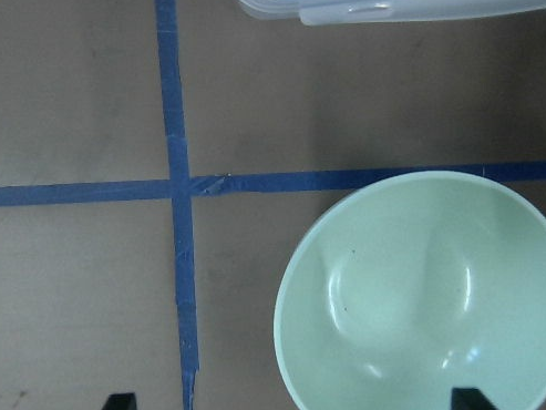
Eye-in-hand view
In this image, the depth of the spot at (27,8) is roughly 0.24 m.
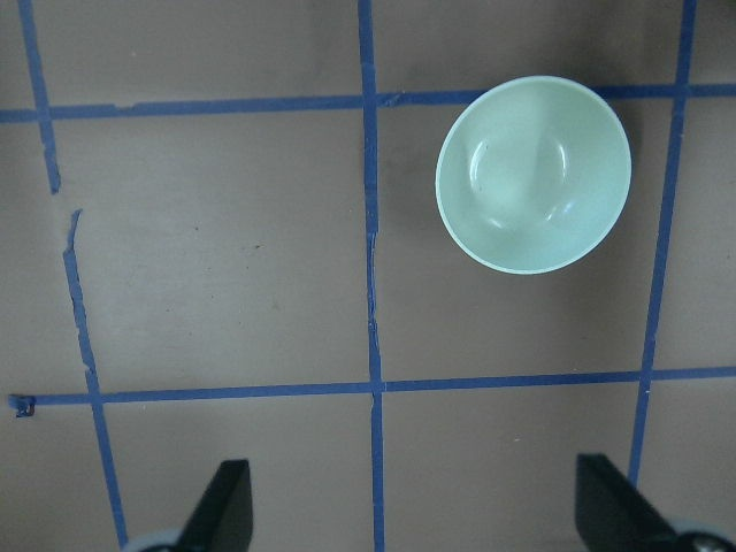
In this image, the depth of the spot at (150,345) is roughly 0.45 m.
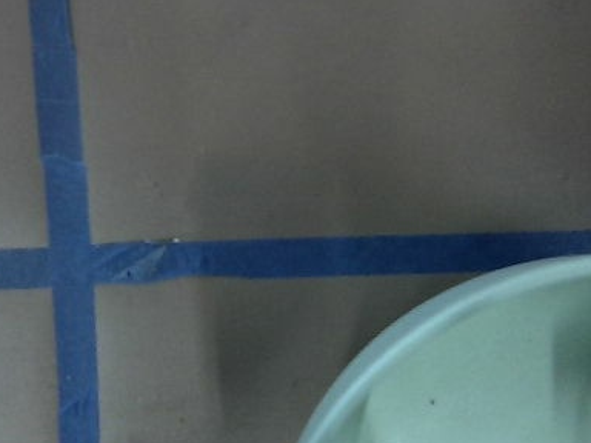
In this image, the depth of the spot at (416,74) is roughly 0.17 m.
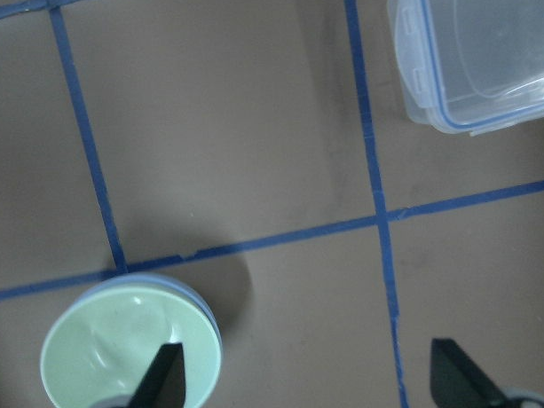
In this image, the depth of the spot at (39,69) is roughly 0.35 m.
